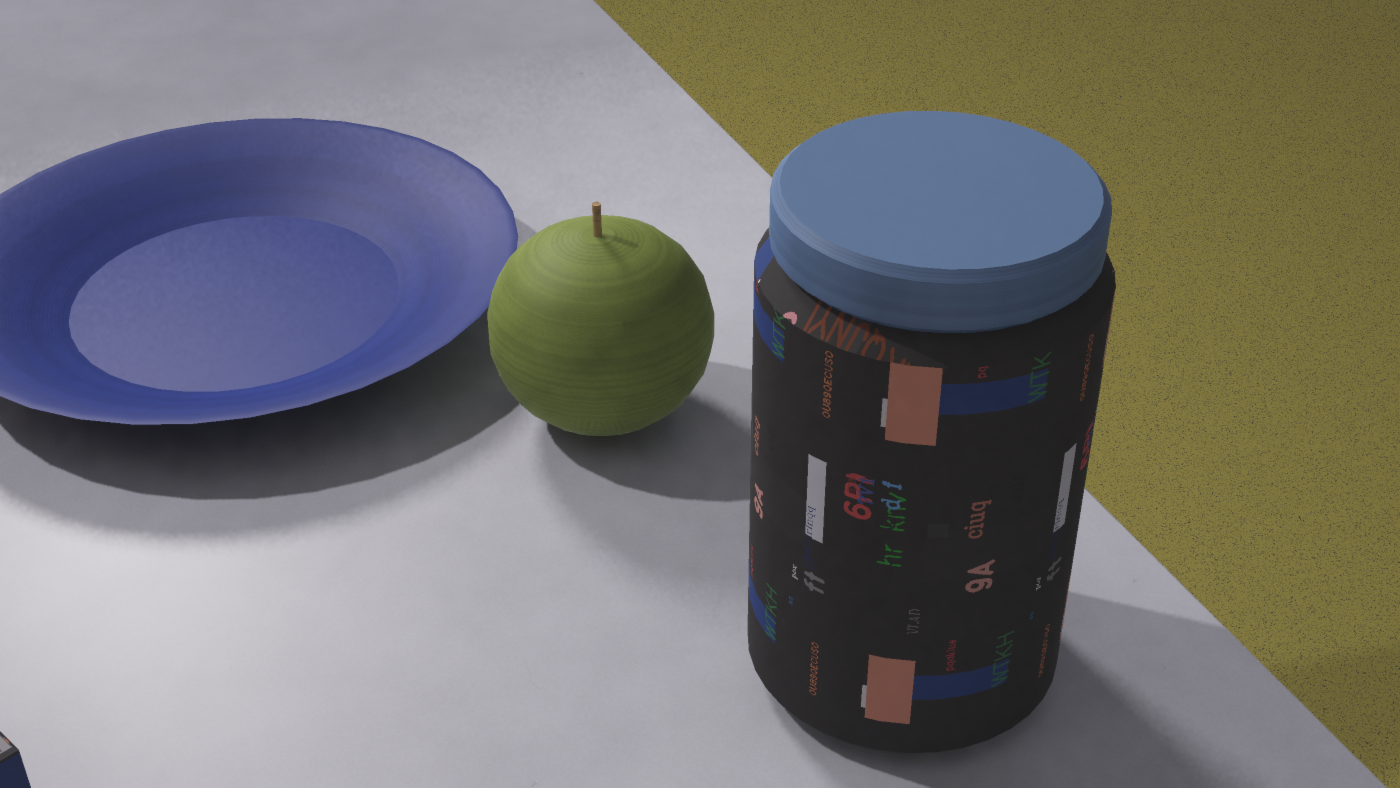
Input: what is distance of the plate located at (240, 269) to the camera
Answer in a sentence.
Output: The estimated depth of the plate located at (240, 269) from the camera is 23.7 inches.
Input: Please determine whether the jar located at (922, 423) is closer to the camera than the surface at (363, 216).
Output: Yes.
Input: Tell me the distance from the viewpoint to the surface at (607, 269). Answer in a sentence.
Output: The z-distance from the camera to the surface at (607, 269) is 19.7 inches.
Input: Can you tell if the surface at (760, 350) is more than 30 inches away from the camera?
Output: No.
Input: is the surface at (452, 316) further away than 10 inches from cam
Output: Yes.
